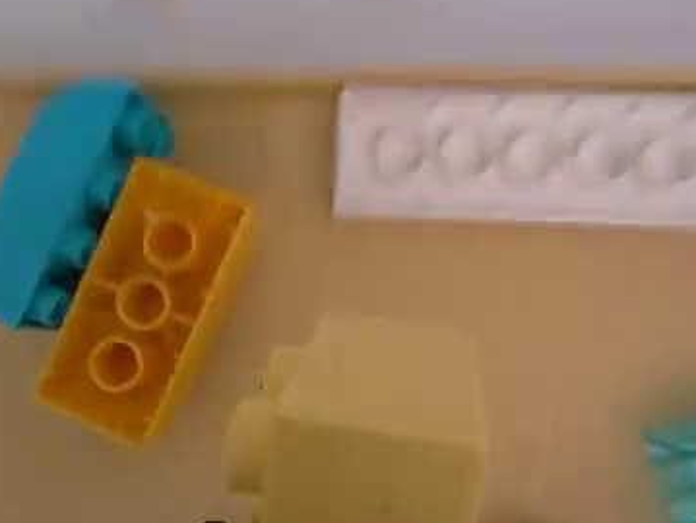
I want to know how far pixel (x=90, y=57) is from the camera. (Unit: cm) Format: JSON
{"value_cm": 20.4}
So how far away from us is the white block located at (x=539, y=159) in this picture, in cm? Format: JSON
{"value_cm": 18.0}
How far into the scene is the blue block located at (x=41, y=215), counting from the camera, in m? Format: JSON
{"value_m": 0.170}
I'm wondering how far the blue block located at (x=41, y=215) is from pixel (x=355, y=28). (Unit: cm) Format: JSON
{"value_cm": 9.2}
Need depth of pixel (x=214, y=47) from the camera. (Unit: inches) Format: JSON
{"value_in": 7.9}
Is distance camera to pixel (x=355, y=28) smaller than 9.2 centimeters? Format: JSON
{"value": false}
